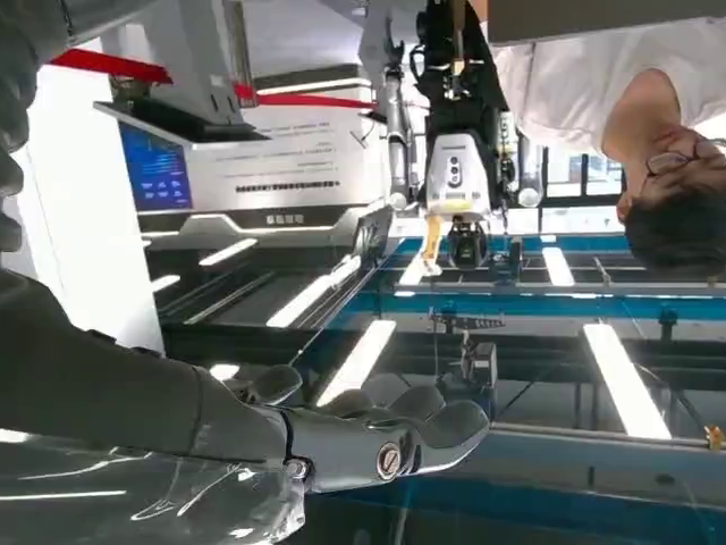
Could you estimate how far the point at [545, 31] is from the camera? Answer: The camera sees the point at [545, 31] at a depth of 33.6 cm.
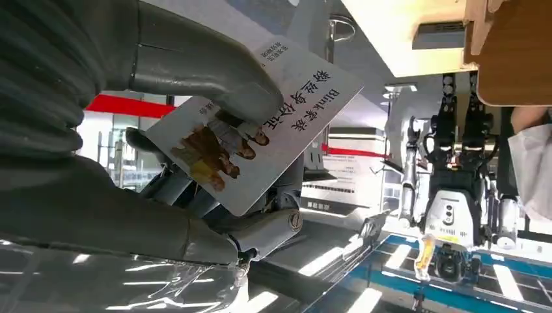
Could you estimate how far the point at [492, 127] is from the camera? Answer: The camera sees the point at [492, 127] at a depth of 179.2 cm.
